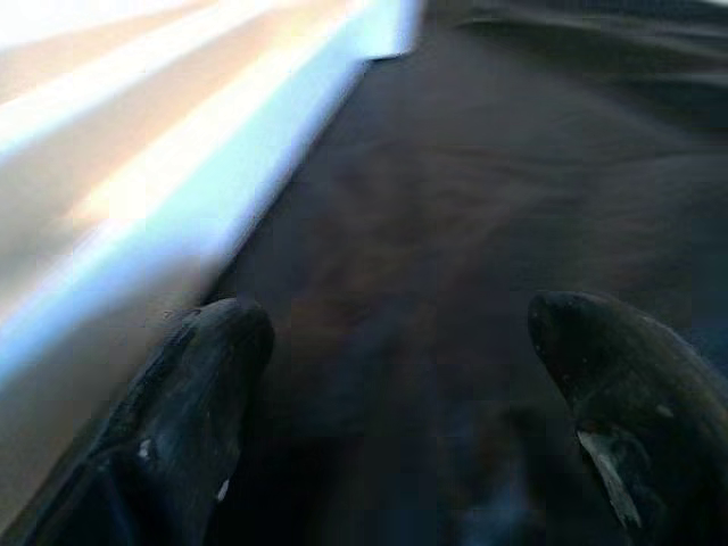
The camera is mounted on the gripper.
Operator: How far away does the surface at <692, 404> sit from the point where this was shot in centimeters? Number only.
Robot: 6.1
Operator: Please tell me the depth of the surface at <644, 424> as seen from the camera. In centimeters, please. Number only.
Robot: 6.7
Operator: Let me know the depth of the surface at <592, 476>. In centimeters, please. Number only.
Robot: 8.3
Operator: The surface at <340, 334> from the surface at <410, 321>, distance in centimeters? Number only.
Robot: 2.1
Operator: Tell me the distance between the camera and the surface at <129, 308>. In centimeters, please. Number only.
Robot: 9.1
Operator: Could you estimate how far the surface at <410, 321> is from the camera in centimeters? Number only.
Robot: 13.3
